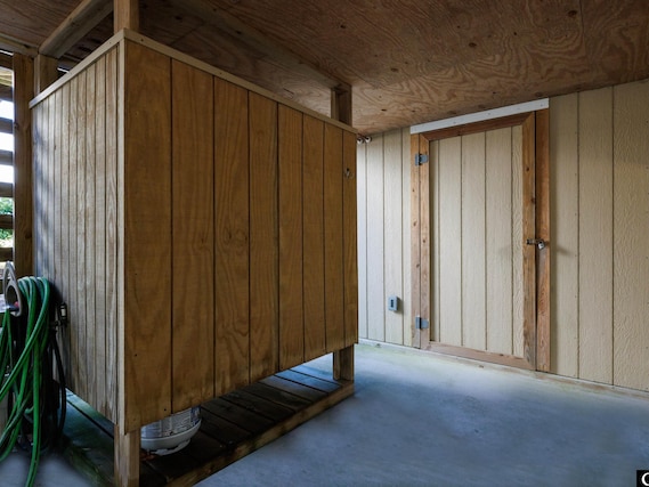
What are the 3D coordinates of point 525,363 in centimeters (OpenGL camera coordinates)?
(147, -88, -276)

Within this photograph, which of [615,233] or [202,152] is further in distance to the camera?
[615,233]

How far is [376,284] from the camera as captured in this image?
3561 mm

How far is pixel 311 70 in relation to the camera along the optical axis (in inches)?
88.2

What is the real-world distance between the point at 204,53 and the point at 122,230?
4.21ft

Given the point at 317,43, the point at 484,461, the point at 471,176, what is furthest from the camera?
the point at 471,176

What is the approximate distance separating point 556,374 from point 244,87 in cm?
273

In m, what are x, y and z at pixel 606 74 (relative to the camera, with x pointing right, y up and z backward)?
(1.72, 1.03, -2.29)

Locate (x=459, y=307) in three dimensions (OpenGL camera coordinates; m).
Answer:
(1.10, -0.52, -3.07)

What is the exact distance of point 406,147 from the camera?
11.0 ft

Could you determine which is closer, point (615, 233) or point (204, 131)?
point (204, 131)

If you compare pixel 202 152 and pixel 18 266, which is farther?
pixel 18 266

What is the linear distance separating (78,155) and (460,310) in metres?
2.75

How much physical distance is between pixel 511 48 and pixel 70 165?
2.22m

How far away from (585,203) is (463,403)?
5.12ft

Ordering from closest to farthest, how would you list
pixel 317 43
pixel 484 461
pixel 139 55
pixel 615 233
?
1. pixel 139 55
2. pixel 484 461
3. pixel 317 43
4. pixel 615 233

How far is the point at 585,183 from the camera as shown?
253 cm

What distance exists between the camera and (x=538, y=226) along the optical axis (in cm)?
270

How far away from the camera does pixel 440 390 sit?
2.46 meters

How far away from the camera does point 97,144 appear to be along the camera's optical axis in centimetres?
143

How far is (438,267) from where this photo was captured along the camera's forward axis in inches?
125

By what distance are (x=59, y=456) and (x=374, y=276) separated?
2585mm

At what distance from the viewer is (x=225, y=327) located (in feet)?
5.34
